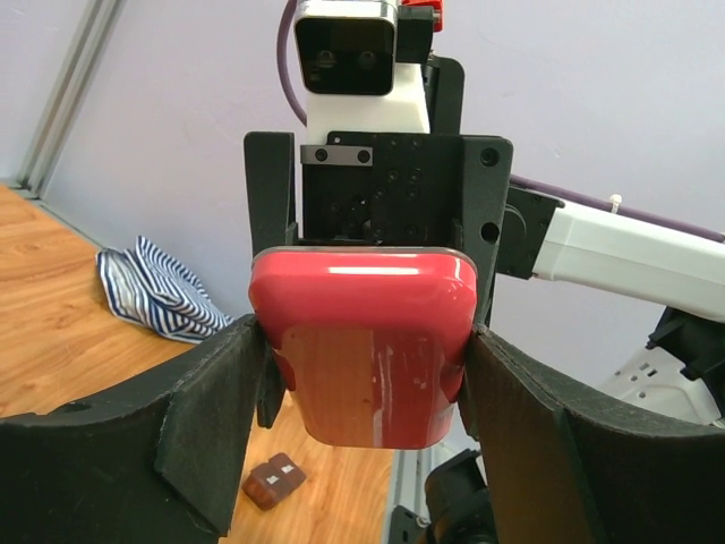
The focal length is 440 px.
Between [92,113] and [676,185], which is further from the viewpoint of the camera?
[92,113]

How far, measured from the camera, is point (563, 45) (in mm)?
597

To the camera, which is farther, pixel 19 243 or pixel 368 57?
pixel 19 243

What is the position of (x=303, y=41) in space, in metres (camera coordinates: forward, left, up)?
(0.182, 0.027, 0.097)

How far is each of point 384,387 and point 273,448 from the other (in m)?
0.415

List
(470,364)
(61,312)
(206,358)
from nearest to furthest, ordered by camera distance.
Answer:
1. (206,358)
2. (470,364)
3. (61,312)

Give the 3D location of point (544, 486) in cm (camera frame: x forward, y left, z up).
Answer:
(8.0, -3.2, -3.8)

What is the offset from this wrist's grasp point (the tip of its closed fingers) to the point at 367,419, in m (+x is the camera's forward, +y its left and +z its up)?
(0.002, 0.000, -0.031)

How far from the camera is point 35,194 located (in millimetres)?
729

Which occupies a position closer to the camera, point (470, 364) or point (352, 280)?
point (352, 280)

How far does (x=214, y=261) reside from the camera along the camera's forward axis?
0.731 m

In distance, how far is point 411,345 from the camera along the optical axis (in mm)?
124

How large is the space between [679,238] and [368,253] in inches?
11.31

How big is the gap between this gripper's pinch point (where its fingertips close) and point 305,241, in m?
0.081

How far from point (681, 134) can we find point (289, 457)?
657 millimetres

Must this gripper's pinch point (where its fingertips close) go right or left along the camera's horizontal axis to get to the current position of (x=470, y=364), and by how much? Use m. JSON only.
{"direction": "right", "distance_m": 0.032}

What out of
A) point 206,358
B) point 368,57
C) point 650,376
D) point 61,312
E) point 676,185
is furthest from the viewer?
point 676,185

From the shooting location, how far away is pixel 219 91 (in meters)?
0.674

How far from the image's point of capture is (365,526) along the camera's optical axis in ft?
1.578

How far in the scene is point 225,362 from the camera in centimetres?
10.4

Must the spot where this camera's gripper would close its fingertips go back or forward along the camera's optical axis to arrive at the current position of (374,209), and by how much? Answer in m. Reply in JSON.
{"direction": "forward", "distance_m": 0.059}

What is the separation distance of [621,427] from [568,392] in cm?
2.3

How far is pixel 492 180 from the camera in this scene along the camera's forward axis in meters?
0.184

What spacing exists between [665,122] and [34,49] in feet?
2.910

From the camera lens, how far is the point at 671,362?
0.366 meters

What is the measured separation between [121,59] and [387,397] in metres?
0.768

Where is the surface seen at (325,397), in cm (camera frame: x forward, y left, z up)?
(14.4, 1.4, -3.9)
